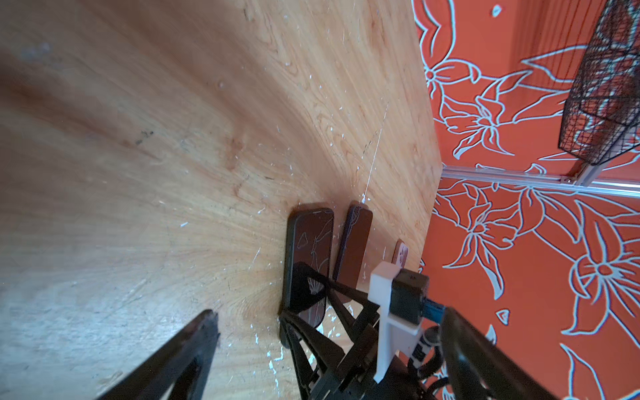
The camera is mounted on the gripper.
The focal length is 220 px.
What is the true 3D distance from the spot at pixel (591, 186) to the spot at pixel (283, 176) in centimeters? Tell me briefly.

Around 97.5 cm.

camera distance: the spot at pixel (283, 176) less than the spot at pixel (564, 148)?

yes

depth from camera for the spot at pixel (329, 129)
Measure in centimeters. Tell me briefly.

I'd estimate 28.2 cm.

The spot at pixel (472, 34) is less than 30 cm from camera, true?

no

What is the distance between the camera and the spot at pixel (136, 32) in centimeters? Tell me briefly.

Maybe 12.8 cm.

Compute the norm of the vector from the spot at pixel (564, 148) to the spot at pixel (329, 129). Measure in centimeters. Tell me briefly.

About 50.1 cm.

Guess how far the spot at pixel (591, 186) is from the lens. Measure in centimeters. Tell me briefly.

Roughly 68.9 cm.

